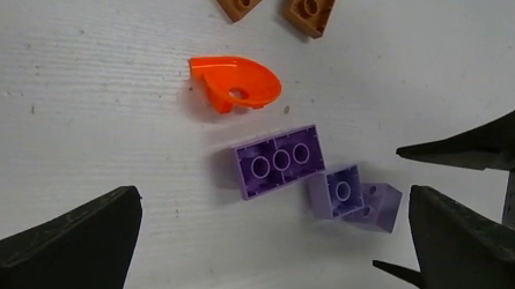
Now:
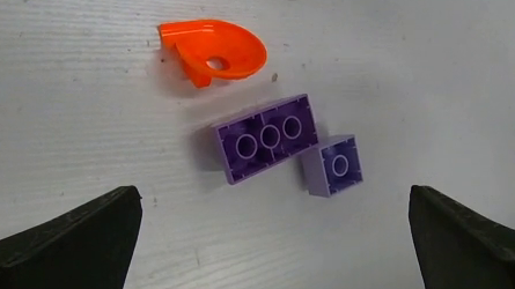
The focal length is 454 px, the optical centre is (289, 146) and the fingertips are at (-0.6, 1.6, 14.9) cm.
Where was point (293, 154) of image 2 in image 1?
[301, 177]
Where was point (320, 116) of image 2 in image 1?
[326, 146]
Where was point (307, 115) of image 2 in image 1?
[314, 143]
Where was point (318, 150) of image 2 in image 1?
[324, 176]
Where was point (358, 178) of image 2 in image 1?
[359, 204]
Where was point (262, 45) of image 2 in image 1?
[277, 80]
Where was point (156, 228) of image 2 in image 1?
[176, 237]
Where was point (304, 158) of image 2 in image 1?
[311, 183]
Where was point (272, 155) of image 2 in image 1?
[282, 177]
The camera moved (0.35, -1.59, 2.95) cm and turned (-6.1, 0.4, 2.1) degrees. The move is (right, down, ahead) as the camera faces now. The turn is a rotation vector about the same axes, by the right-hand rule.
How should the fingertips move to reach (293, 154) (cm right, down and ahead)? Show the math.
In image 1: (301, 177)
Lens distortion: small
With the camera's turn undone = (301, 177) rotated by (6.1, -0.4, -2.1) degrees = (298, 128)
Parallax in y = 128 - 154 = -26 px
Pixels from centre = 128 - 146 = -18 px
Depth = (focal length * move down - pixels from centre * move ahead) / parallax = (454 * (-1.59) - (-18) * 2.95) / (-26) = (-721.86 - (-53.1)) / (-26) = -668.76 / (-26) = 25.7 cm
Right of the camera = (x - centre x) * depth / focal length = (293 - 289) * 25.7 / 454 = 0.2 cm
Down from the camera = (y - centre y) * depth / focal length = (154 - 146) * 25.7 / 454 = 0.5 cm
From the fingertips = (right, down, depth) - fingertips = (0.2, 0.5, 25.7) - (-0.6, 1.6, 14.9) = (0.8, -1.1, 10.8) cm
Between the fingers? no
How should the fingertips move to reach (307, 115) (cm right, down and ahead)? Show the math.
In image 1: (314, 143)
Lens distortion: small
With the camera's turn undone = (314, 143) rotated by (6.1, -0.4, -2.1) degrees = (310, 94)
Parallax in y = 94 - 115 = -21 px
Pixels from centre = 94 - 146 = -52 px
Depth = (focal length * move down - pixels from centre * move ahead) / parallax = (454 * (-1.59) - (-52) * 2.95) / (-21) = (-721.86 - (-153.4)) / (-21) = -568.46 / (-21) = 27.1 cm
Right of the camera = (x - centre x) * depth / focal length = (307 - 289) * 27.1 / 454 = 1.1 cm
Down from the camera = (y - centre y) * depth / focal length = (115 - 146) * 27.1 / 454 = -1.9 cm
From the fingertips = (right, down, depth) - fingertips = (1.1, -1.9, 27.1) - (-0.6, 1.6, 14.9) = (1.7, -3.5, 12.2) cm
Between the fingers? no
